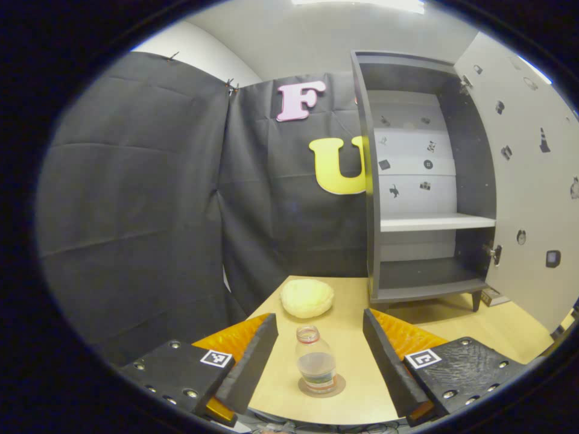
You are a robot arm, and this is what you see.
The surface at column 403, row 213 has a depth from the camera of 0.643 m.
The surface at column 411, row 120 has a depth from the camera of 0.595 m.
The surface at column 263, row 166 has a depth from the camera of 1.000 m.
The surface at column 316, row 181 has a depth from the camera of 0.891 m.
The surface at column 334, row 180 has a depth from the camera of 0.860 m.
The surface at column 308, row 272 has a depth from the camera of 0.936 m.
